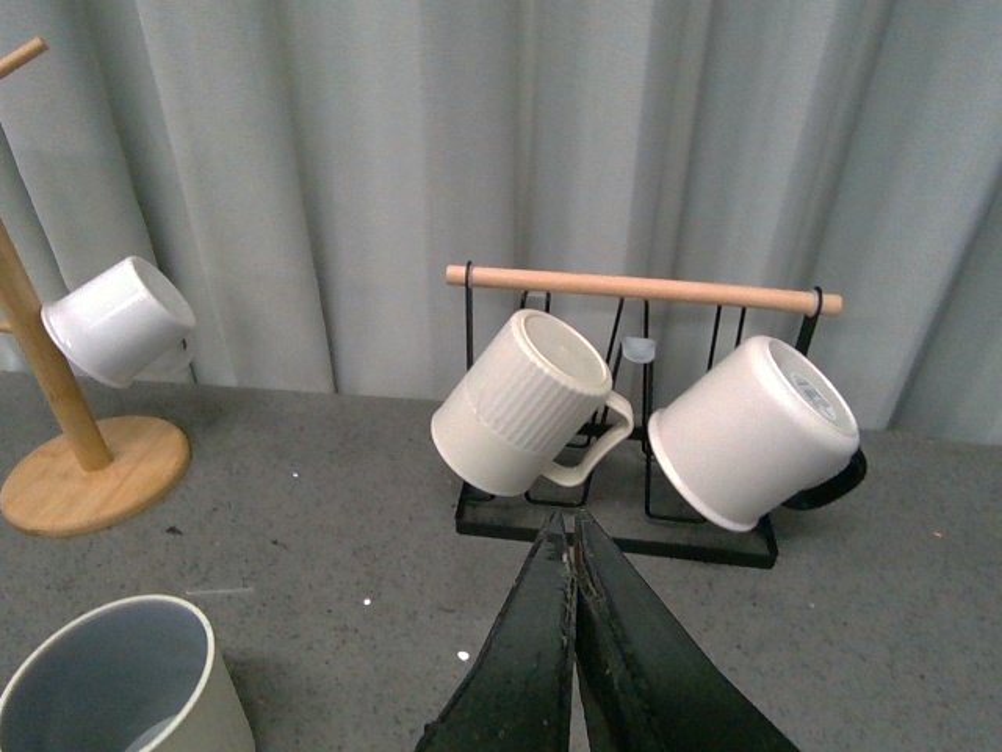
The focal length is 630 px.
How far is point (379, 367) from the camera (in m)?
0.595
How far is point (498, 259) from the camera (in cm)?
51.8
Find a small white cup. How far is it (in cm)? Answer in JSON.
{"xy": [540, 379], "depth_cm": 35.3}
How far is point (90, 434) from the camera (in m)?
0.473
